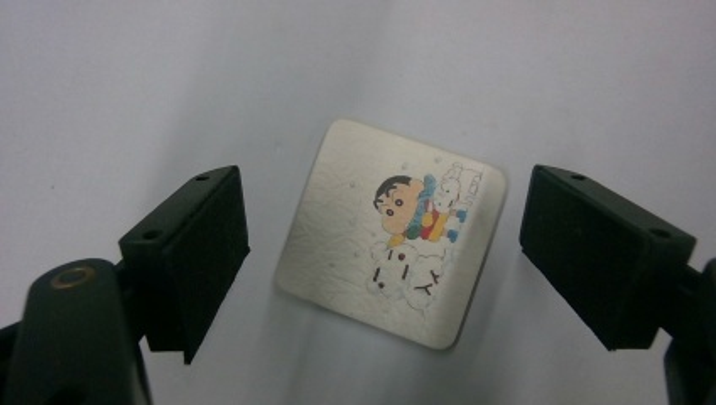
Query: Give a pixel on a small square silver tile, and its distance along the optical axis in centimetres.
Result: (392,232), 11.5cm
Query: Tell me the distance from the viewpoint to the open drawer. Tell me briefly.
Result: The camera can't see the open drawer from here.
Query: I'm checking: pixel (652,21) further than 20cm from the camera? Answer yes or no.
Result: no
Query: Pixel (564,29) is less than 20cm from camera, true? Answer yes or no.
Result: yes
